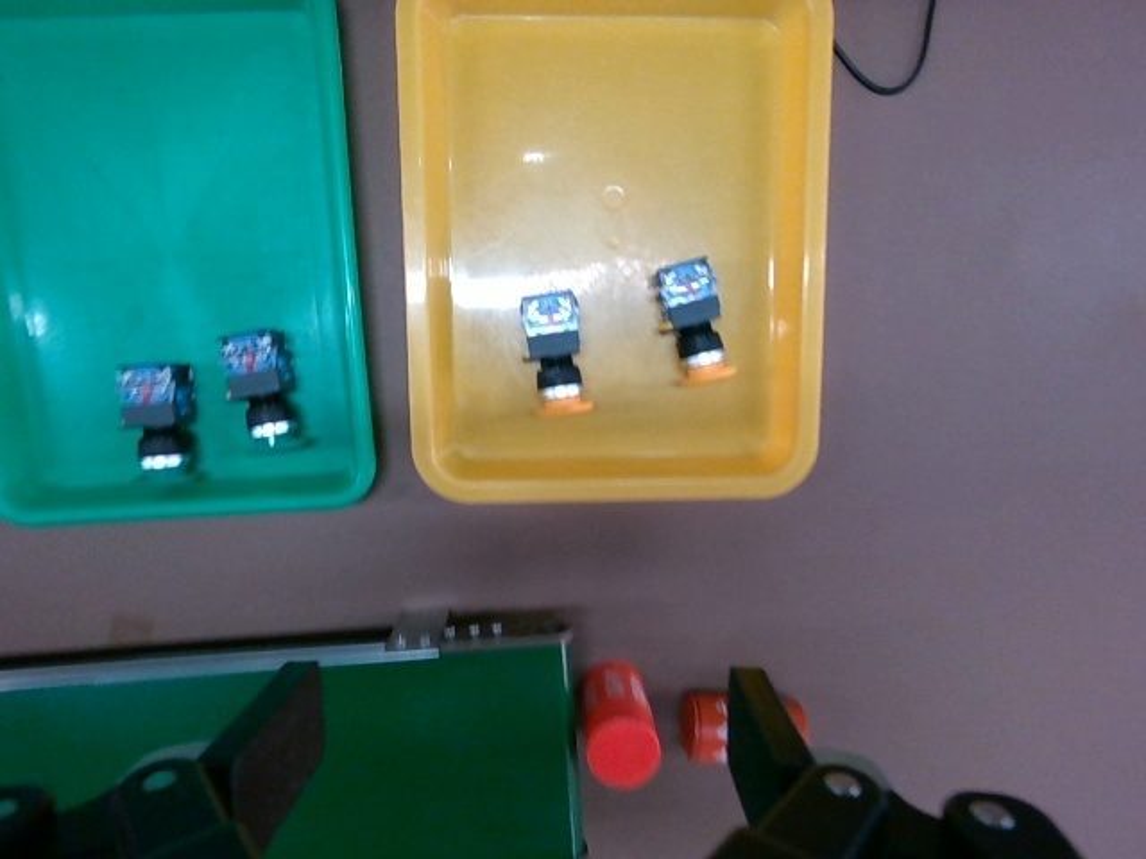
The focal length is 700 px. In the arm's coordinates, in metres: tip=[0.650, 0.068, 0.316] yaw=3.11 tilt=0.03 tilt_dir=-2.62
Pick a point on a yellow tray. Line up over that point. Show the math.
Yellow tray: at (595, 144)
Going straight down, the gripper lands at: (544, 479)
Gap right in the picture ≈ 0.036 m
Gap up in the picture ≈ 0.218 m
Picture right, in the arm's axes = (cos(yaw), sin(yaw)) = (cos(3.11), sin(3.11)) = (-1.000, 0.032)
Picture up, in the arm's axes = (-sin(yaw), cos(yaw)) = (-0.032, -1.000)
Move = gap right × picture right + gap up × picture up = 0.036 × (-1.000, 0.032) + 0.218 × (-0.032, -1.000) = (-0.043, -0.217) m
Target = tip + move = (0.650, 0.068) + (-0.043, -0.217) = (0.607, -0.149) m
Length of the move = √((-0.043)² + (-0.217)²) = 0.221 m
Lined up to begin with (within 0.02 m)? 0.221 ≥ 0.02, so no
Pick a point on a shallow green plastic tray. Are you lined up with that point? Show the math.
Shallow green plastic tray: at (176, 215)
Going straight down, the gripper lands at: (544, 479)
Gap right in the picture ≈ -0.236 m
Gap up in the picture ≈ 0.175 m
Picture right, in the arm's axes = (cos(yaw), sin(yaw)) = (cos(3.11), sin(3.11)) = (-1.000, 0.032)
Picture up, in the arm's axes = (-sin(yaw), cos(yaw)) = (-0.032, -1.000)
Move = gap right × picture right + gap up × picture up = -0.236 × (-1.000, 0.032) + 0.175 × (-0.032, -1.000) = (0.230, -0.183) m
Target = tip + move = (0.650, 0.068) + (0.230, -0.183) = (0.880, -0.115) m
Length of the move = √(0.230² + (-0.183)²) = 0.294 m
Lined up (within 0.02 m)? 0.294 ≥ 0.02, so no
